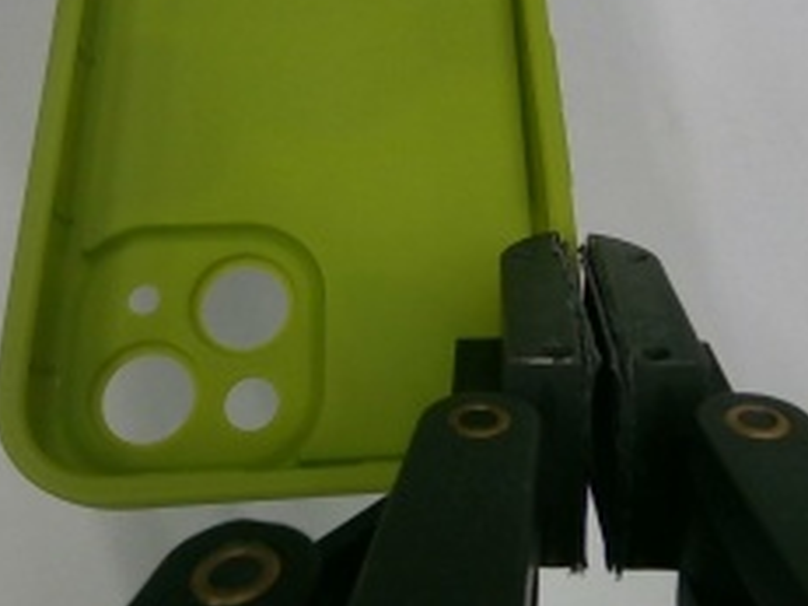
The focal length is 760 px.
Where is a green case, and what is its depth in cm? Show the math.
Position in the image: (302, 148)
Opposite edges: (33, 168), (568, 168)
Size in the image = 568 - 33 = 535 px
True size ≈ 6.4 cm
Depth = focal length · true size / size in the image = 760 · 6.4 / 535 = 9.1 cm
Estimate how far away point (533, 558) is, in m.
0.058
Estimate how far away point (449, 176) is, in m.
0.102
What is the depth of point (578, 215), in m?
0.203
